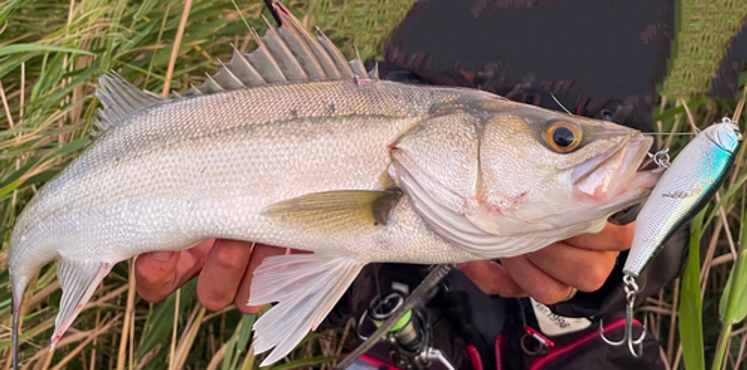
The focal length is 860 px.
How far away does the blue lure @ (677,208) sit from the point where this was shot?
a) 17.5 in
b) 28.5 in
Answer:
a
How far away does the spot at pixel (504,224) sit from the point where this was shot?
a) 19.9 in
b) 12.2 in
c) 52.6 in
d) 32.3 in
Answer:
a
How far away does the spot at pixel (432,133) sit from the point where this was shot?
a) 20.8 in
b) 44.1 in
c) 198.3 in
d) 93.5 in
Answer:
a
How far away does the spot at pixel (420,200) sit from the point where this was shot?
a) 5.7 in
b) 39.1 in
c) 10.8 in
d) 20.6 in
Answer:
d
How far away does the spot at pixel (514,155) sit from the point where this was shot?
a) 12.8 in
b) 31.5 in
c) 20.1 in
d) 49.4 in
Answer:
c
what is distance between the spot at pixel (432,133) and the blue lure @ (677,208)
a) 17.9 in
b) 10.4 in
c) 6.0 in
Answer:
c
If you measured straight from the spot at pixel (420,200) to the spot at pixel (504,224) with a ruler, what would you get?
a) 3.0 in
b) 2.1 in
Answer:
b
